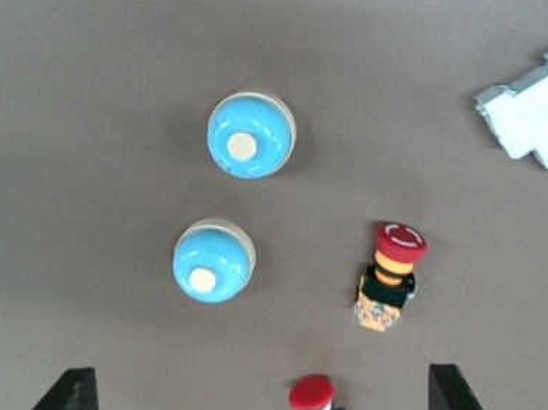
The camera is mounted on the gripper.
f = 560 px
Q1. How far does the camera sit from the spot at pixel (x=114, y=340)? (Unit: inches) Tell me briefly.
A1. Somewhere near 19.9 inches.

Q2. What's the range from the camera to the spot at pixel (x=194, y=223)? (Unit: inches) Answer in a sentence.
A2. It's 17.8 inches away.

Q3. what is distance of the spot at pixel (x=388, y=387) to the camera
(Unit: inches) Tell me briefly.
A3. 18.6 inches, roughly.

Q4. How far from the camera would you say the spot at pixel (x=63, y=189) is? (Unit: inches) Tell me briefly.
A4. Around 18.1 inches.

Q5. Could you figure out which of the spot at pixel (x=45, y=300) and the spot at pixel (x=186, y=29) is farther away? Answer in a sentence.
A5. I think the spot at pixel (x=45, y=300).

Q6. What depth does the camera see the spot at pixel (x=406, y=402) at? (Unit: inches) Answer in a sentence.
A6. The camera is 18.7 inches from the spot at pixel (x=406, y=402).

